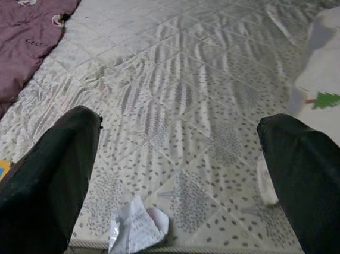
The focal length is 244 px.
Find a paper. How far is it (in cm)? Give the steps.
Position in the image: (139, 228)
Opposite edges: (110, 224), (168, 224)
Span in pixels = 168 - 110 = 58 px
Physical span ≈ 9.3 cm
Distance = focal length · physical span / span in pixels = 244 · 9.3 / 58 = 39.1 cm
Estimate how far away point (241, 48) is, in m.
0.717
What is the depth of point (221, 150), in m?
0.488
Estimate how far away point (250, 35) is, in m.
0.755
